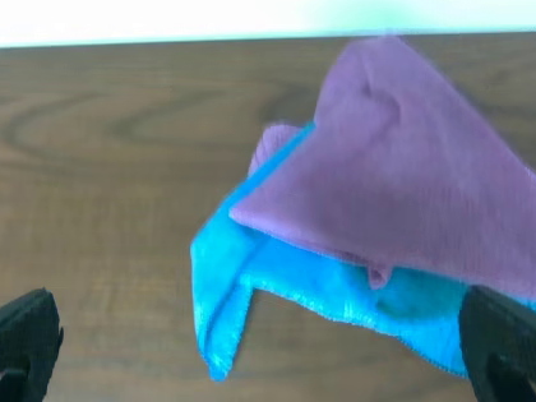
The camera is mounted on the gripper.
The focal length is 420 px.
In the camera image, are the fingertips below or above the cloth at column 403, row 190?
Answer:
In the camera image, the fingertips are below the cloth at column 403, row 190.
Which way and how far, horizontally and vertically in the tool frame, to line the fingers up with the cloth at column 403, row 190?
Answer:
It's 9.7 cm right and 5.1 cm down in the gripper's frame.
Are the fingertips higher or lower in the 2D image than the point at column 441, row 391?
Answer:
The fingertips are higher in the 2D image.
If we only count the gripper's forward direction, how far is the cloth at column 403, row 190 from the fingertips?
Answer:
Roughly 16.6 cm ahead of the tips.
